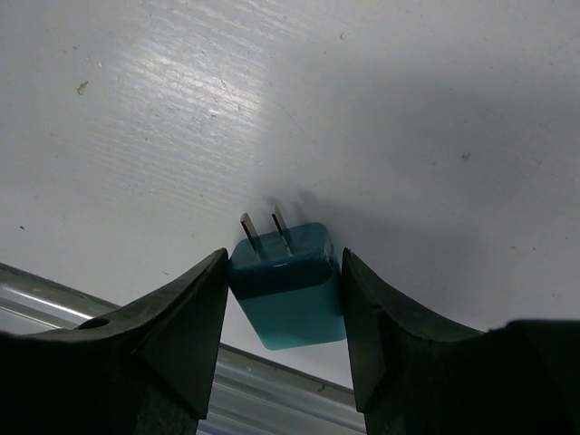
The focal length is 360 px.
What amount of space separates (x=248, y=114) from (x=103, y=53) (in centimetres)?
5.8

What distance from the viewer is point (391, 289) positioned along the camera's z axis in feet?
0.33

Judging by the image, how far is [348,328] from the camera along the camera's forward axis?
0.14 m

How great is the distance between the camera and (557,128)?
0.12 meters

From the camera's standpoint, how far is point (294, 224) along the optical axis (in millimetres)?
151

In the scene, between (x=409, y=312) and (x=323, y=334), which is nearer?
(x=409, y=312)

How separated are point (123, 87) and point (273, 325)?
4.35 inches

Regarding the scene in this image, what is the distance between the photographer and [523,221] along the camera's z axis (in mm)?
137

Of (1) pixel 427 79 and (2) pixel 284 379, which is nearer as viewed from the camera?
(1) pixel 427 79

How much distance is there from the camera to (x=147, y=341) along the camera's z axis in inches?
2.92

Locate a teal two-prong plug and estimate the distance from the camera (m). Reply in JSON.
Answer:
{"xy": [288, 288], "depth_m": 0.135}

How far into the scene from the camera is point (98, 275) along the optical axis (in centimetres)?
18.1

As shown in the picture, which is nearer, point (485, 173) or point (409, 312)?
point (409, 312)

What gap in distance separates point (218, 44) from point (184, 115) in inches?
1.16

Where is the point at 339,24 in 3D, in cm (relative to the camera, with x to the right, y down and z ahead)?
(1.4, -6.2, 11.5)

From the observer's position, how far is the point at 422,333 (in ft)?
0.22

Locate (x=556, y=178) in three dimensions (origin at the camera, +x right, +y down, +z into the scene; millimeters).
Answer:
(94, -14, 127)

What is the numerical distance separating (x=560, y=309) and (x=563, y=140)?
0.251 feet
